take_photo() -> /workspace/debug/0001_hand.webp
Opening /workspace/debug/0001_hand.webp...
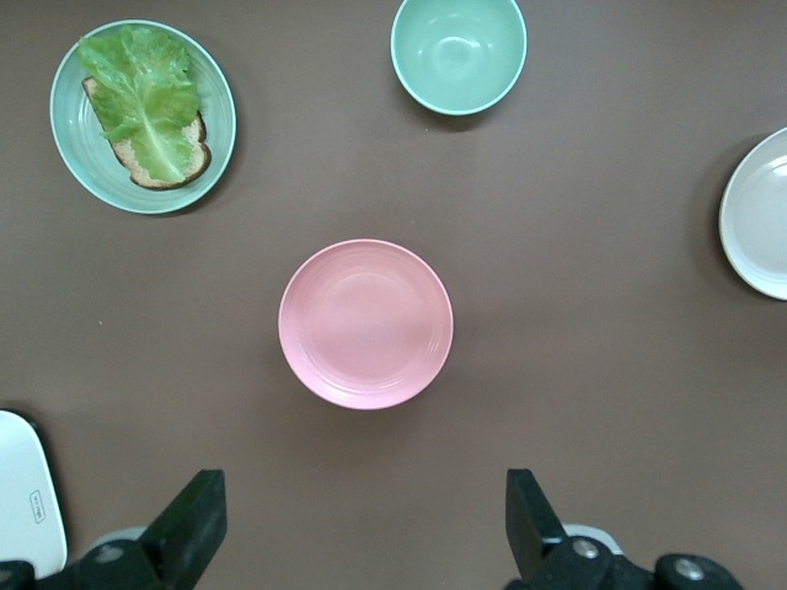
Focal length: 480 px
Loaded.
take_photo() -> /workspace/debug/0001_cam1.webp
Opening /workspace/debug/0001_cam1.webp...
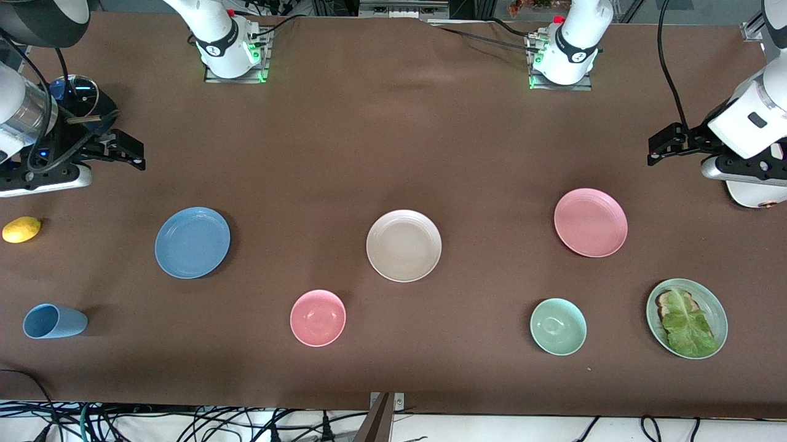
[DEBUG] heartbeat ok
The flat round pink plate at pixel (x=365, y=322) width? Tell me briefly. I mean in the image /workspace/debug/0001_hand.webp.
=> 19.9 cm, roughly.
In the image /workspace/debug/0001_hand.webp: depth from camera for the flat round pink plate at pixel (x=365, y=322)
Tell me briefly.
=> Somewhere near 56.3 cm.
